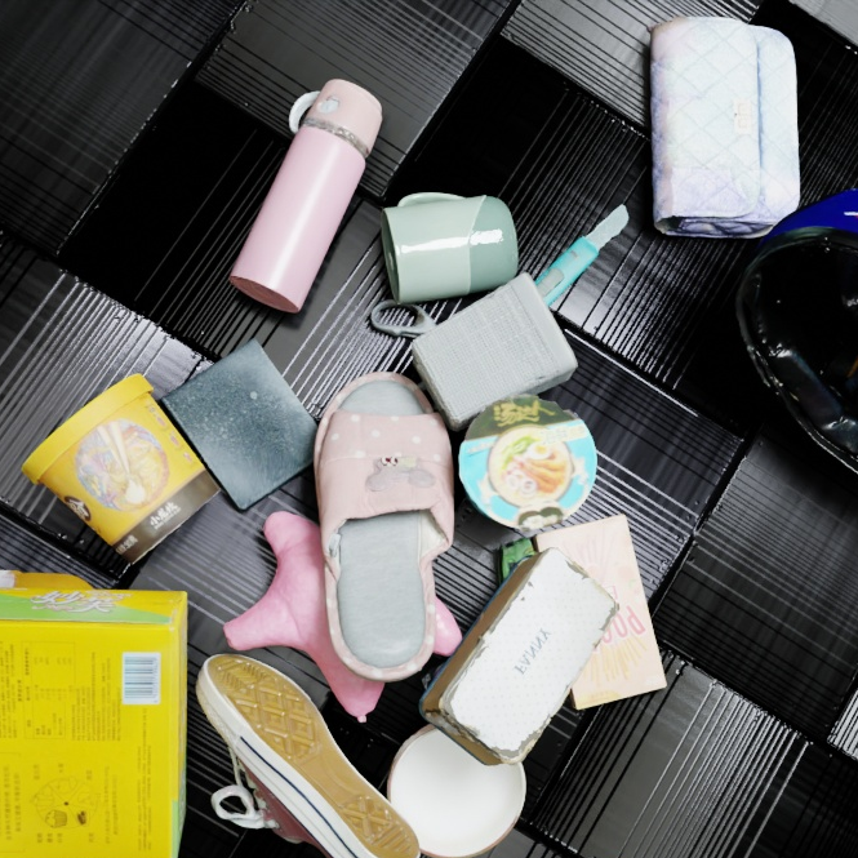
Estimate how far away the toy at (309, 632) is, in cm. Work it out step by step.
Edges: (263, 526), (461, 640)
Actual size across the line of sight ≈ 18.9 cm
Apparent size = sqrt((461 - 263)^2 + (640 - 526)^2) = 228 px
Focal length ≈ 1180 px
Distance = focal length * actual size / apparent size = 1180 * 18.9 / 228 = 97.8 cm
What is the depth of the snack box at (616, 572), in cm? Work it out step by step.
Edges: (580, 524), (621, 699)
Actual size across the line of sight ≈ 15.8 cm
Apparent size = sqrt((621 - 580)^2 + (699 - 524)^2) = 180 px
Distance = focal length * actual size / apparent size = 1180 * 15.8 / 180 = 103.6 cm
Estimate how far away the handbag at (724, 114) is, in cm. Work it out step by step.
Edges: (721, 18), (727, 238)
Actual size across the line of sight ≈ 20.3 cm
Apparent size = sqrt((727 - 721)^2 + (238 - 18)^2) = 220 px
Distance = focal length * actual size / apparent size = 1180 * 20.3 / 220 = 108.9 cm
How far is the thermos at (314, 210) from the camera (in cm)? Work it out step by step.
Edges: (350, 81), (265, 304)
Actual size across the line of sight ≈ 20.7 cm
Apparent size = sqrt((350 - 265)^2 + (304 - 81)^2) = 239 px
Distance = focal length * actual size / apparent size = 1180 * 20.7 / 239 = 102.2 cm
